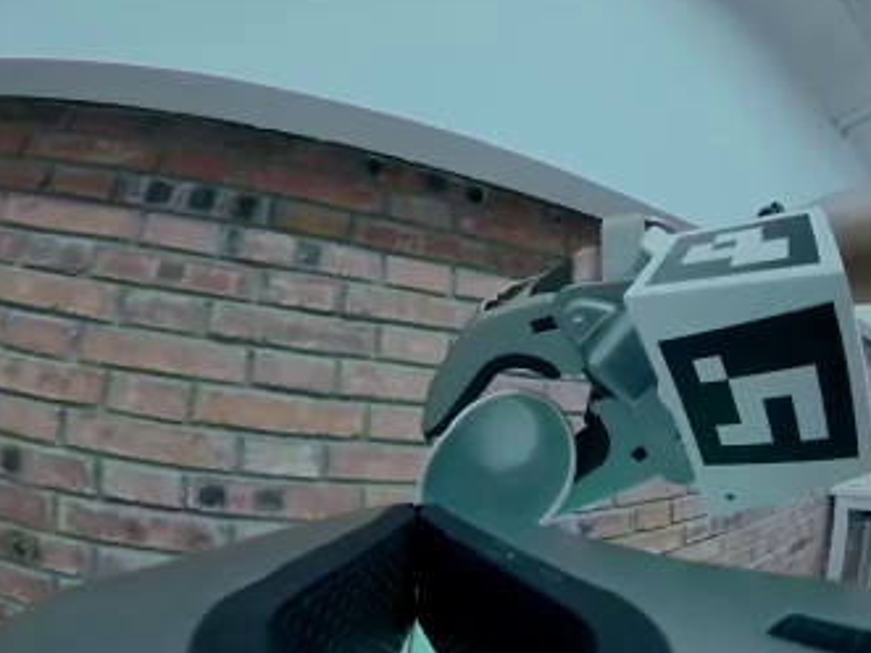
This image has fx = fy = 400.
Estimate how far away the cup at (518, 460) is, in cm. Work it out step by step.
Real size ≈ 6.8 cm
Edge pixels: (427, 460), (572, 460)
Apparent size = 572 - 427 = 145 px
Depth = focal length * real size / apparent size = 400 * 6.8 / 145 = 18.8 cm
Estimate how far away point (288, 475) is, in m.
0.503
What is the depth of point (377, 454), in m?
0.549
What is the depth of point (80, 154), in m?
0.481
